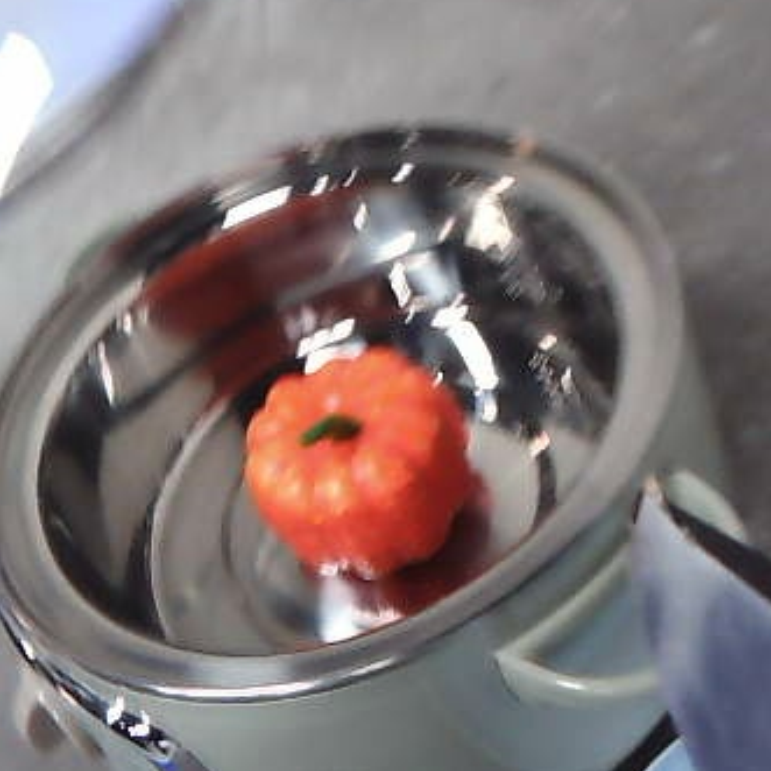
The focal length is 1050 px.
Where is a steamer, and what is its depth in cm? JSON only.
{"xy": [355, 751], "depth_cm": 27.7}
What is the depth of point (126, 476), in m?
0.42
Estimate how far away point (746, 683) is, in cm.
10.4
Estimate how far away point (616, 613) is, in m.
0.27
